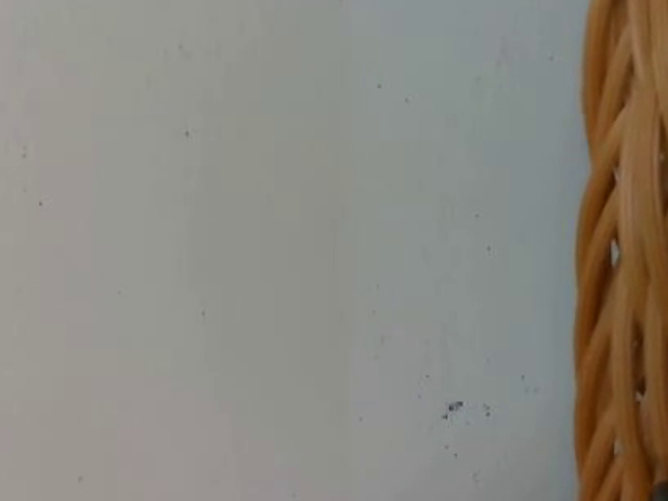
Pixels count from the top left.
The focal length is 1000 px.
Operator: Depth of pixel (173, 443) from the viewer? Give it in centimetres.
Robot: That's 24.0 centimetres.
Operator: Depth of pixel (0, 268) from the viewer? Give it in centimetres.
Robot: That's 21.7 centimetres.
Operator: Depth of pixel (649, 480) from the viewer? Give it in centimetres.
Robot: That's 13.3 centimetres.
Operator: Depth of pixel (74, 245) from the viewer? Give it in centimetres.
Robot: That's 22.5 centimetres.
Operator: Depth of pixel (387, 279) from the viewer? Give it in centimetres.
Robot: That's 26.8 centimetres.
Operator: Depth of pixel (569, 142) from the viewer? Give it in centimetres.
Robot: That's 29.8 centimetres.
